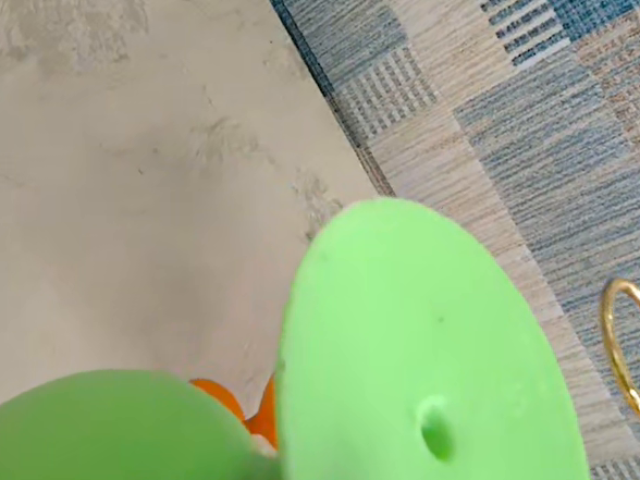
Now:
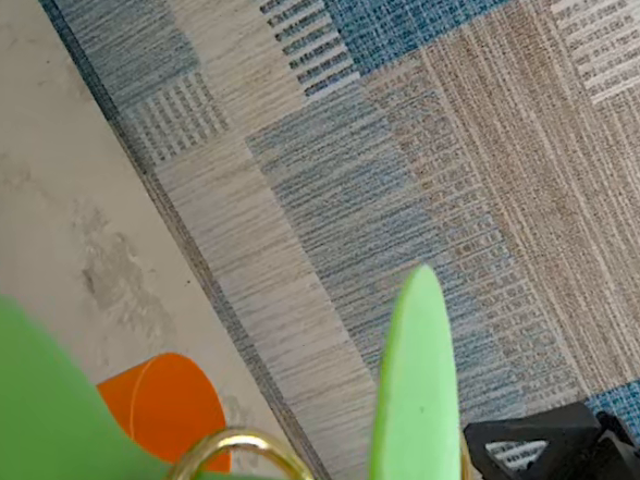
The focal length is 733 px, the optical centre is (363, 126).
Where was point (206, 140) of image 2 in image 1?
[415, 113]
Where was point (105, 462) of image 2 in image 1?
moved
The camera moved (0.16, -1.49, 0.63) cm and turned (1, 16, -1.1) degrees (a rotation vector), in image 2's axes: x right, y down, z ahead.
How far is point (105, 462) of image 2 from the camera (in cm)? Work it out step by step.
In image 1: it moved, so can't triangulate
Estimated depth ≈ 12.9 cm
